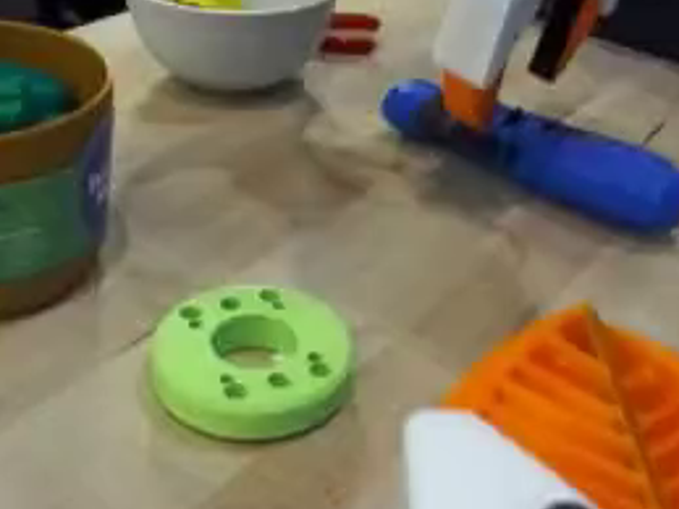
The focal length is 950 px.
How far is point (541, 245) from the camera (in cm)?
54.2
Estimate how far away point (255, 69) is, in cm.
63.9
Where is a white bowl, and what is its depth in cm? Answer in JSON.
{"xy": [229, 51], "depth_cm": 62.0}
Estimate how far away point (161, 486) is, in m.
0.374
